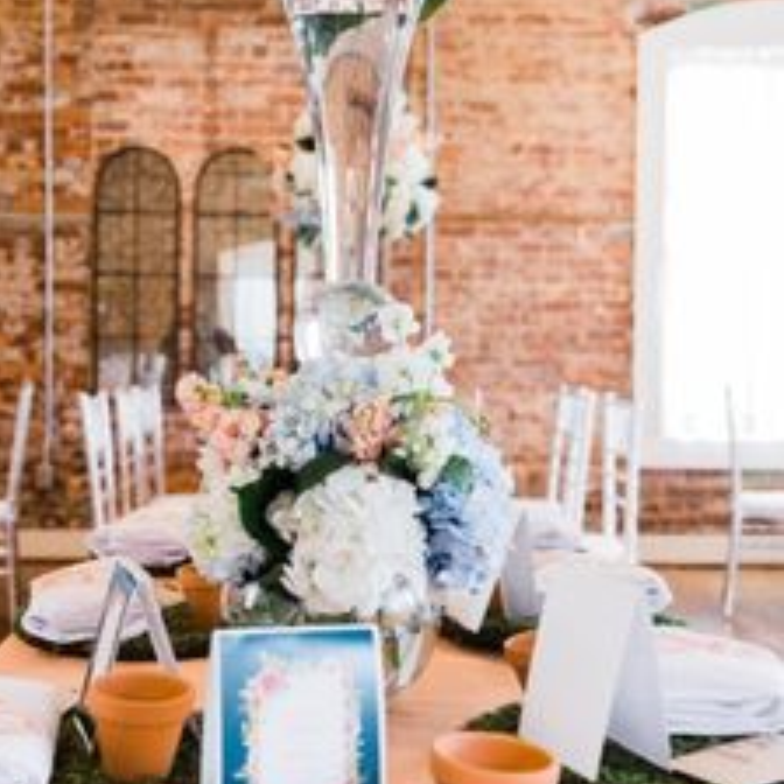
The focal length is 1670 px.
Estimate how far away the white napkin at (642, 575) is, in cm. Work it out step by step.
Edges: (533, 575), (672, 596)
True span ~ 19.7 cm
Span in pixels = sqrt((672 - 533)**2 + (596 - 575)**2) = 141 px
Distance from the camera = focal length * true span / span in pixels = 1670 * 19.7 / 141 = 233.3 cm
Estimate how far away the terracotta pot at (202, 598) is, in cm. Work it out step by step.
Edges: (186, 564), (217, 626)
True span ~ 9.6 cm
Span in pixels = sqrt((217 - 186)**2 + (626 - 564)**2) = 69 px
Distance from the camera = focal length * true span / span in pixels = 1670 * 9.6 / 69 = 232.3 cm
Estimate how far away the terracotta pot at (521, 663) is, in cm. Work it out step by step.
Edges: (532, 630), (521, 689)
True span ~ 6.8 cm
Span in pixels = sqrt((532 - 521)**2 + (689 - 630)**2) = 60 px
Distance from the camera = focal length * true span / span in pixels = 1670 * 6.8 / 60 = 189.3 cm
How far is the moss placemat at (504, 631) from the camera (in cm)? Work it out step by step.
Edges: (439, 629), (684, 628)
True span ~ 33.3 cm
Span in pixels = sqrt((684 - 439)**2 + (629 - 628)**2) = 245 px
Distance from the camera = focal length * true span / span in pixels = 1670 * 33.3 / 245 = 227.0 cm
